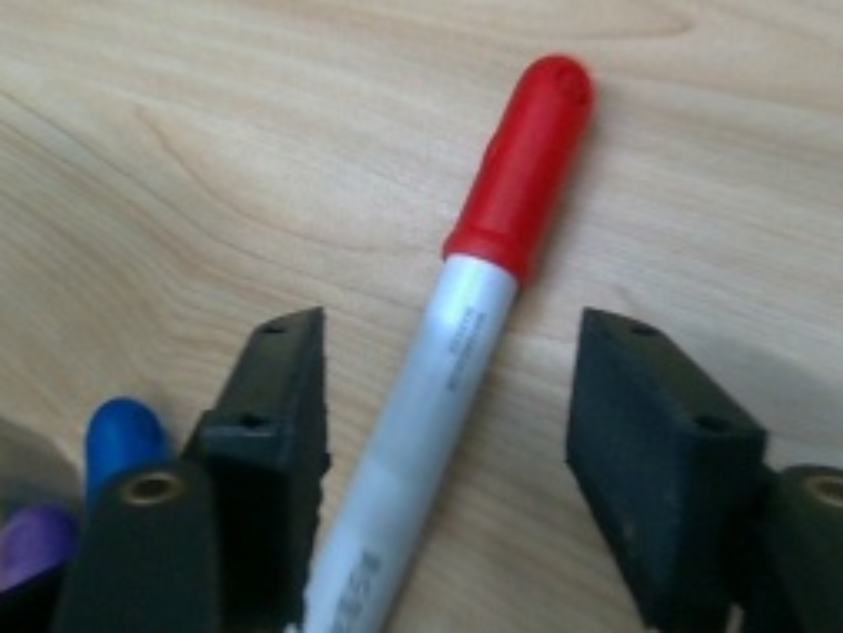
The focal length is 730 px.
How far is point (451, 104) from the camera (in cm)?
16.2
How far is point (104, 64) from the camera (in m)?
0.204
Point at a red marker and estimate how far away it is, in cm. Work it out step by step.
Pixel: (431, 381)
Edges: (394, 390), (465, 419)
Size in pixels = √((465 - 394)² + (419 - 390)²) = 77 px
Physical size ≈ 1.4 cm
Distance from the camera = focal length × physical size / size in pixels = 730 × 1.4 / 77 = 13.3 cm
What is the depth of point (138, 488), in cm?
7.2
